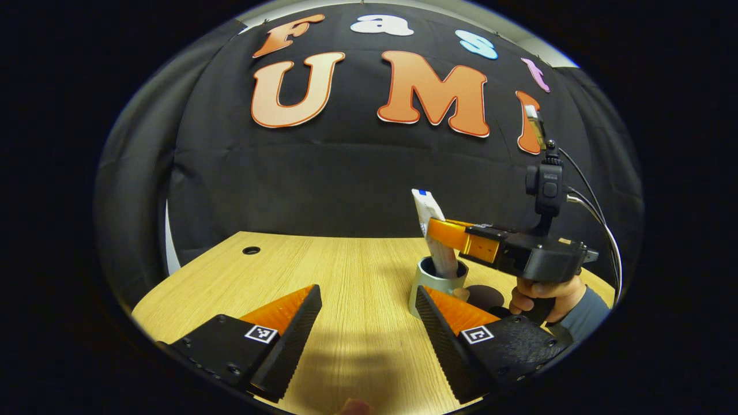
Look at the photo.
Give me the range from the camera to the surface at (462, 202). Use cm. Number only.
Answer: 60.0
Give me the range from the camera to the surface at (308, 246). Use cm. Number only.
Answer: 54.5
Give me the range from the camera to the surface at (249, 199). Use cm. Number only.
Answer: 55.4
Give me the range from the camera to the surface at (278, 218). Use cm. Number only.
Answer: 58.9
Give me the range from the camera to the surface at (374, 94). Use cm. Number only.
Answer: 44.9
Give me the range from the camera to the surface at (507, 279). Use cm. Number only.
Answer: 34.4
